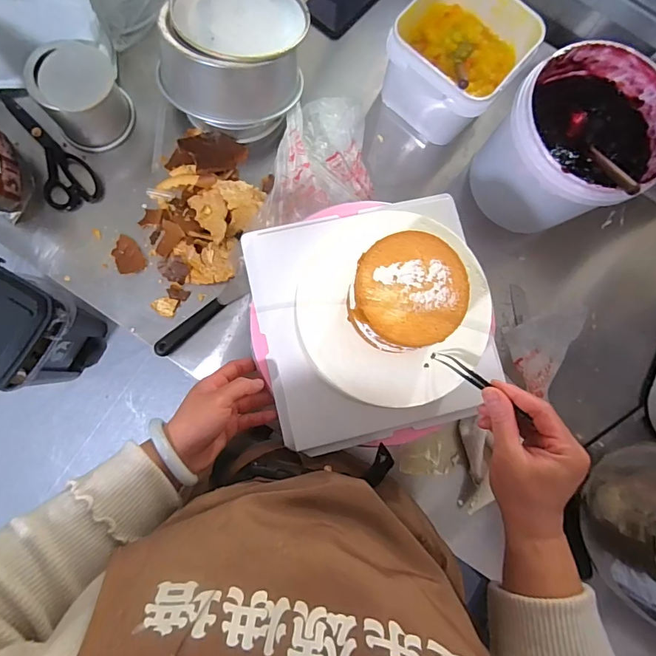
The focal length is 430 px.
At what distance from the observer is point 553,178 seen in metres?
0.51

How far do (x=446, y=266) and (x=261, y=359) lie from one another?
244mm

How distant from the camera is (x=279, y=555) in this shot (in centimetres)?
29.6

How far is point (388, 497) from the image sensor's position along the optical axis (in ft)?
1.57

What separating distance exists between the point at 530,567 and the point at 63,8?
2.685 feet

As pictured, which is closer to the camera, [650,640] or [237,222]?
[237,222]

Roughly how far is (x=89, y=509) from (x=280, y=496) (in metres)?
0.17

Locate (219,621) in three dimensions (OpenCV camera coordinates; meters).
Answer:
(-0.061, 0.165, 0.250)

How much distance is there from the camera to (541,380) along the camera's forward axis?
0.59m

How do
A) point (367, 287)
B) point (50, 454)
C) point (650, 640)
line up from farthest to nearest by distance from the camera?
point (50, 454) > point (650, 640) > point (367, 287)

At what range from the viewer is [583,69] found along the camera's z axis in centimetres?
55.9

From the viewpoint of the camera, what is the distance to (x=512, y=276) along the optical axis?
678mm

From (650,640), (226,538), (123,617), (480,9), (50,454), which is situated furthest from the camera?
(50,454)

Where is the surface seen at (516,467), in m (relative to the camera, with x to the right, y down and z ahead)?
(0.158, 0.117, 0.372)

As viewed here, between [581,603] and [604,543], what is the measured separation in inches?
8.86

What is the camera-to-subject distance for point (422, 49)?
636 mm

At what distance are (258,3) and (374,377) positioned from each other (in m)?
0.53

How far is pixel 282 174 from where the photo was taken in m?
0.62

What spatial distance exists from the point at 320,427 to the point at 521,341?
0.31 meters

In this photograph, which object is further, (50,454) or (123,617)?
(50,454)

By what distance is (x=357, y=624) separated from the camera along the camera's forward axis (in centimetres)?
27.2

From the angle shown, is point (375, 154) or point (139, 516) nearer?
point (139, 516)

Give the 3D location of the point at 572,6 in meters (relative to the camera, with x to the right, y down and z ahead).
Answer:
(0.394, -0.519, 0.678)
